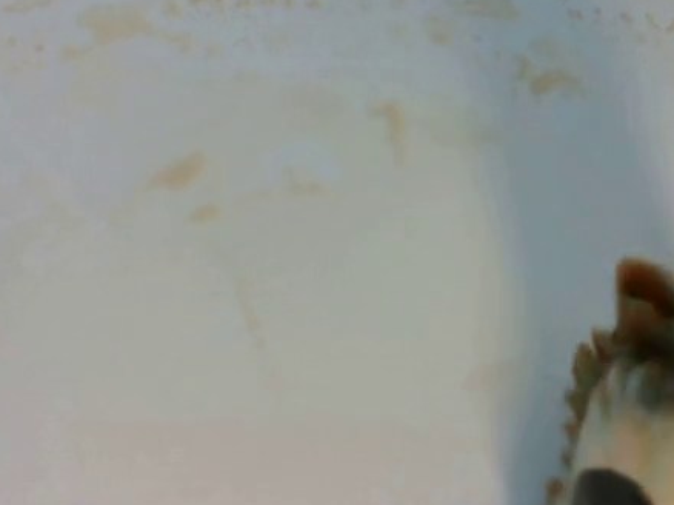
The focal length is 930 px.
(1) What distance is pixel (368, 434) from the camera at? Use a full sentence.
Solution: The estimated depth of pixel (368, 434) from the camera is 270 millimeters.
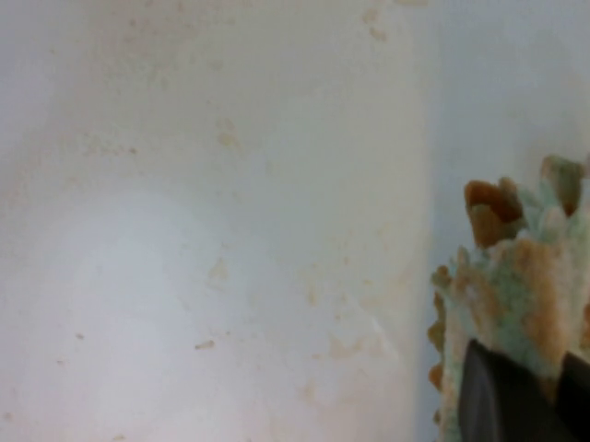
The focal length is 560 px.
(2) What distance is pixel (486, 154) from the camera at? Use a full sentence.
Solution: The estimated depth of pixel (486, 154) from the camera is 171 millimeters.
